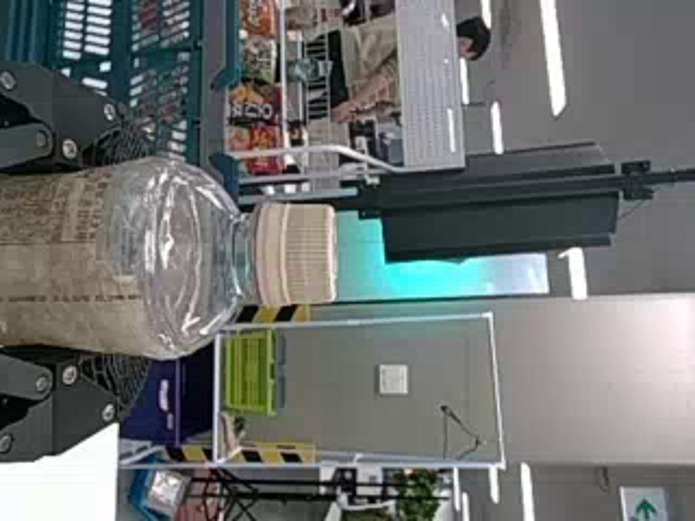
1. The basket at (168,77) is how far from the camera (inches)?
Around 20.8 in.
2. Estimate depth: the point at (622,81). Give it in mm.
Somewhere near 3216 mm.
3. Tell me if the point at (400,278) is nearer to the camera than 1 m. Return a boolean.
False
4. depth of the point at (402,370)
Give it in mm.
Depth: 2143 mm.
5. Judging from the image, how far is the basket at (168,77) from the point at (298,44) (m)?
I'd say 1.016 m.
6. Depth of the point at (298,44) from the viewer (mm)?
Its depth is about 1437 mm.
